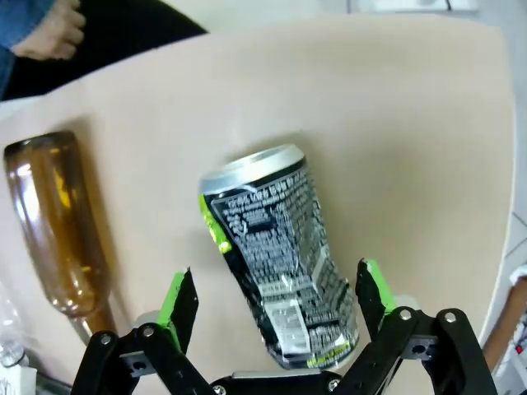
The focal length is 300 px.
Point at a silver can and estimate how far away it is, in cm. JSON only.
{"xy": [272, 255], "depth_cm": 12.5}
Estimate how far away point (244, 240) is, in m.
0.124
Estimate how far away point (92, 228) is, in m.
0.174
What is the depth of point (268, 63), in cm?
14.2
